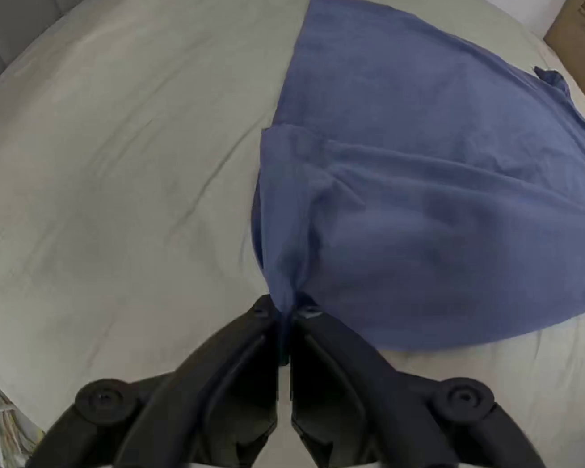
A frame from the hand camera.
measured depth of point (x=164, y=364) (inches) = 4.2
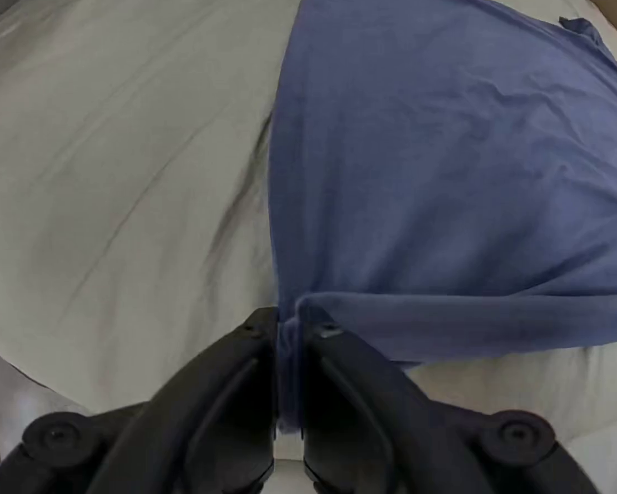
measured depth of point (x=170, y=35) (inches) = 8.6
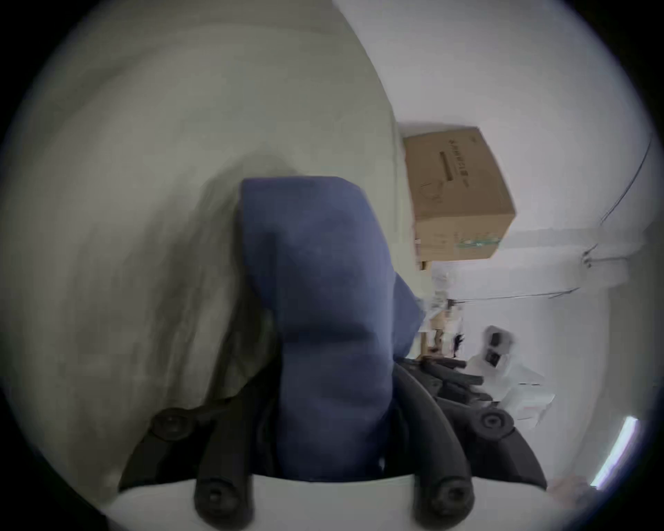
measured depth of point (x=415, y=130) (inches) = 35.8
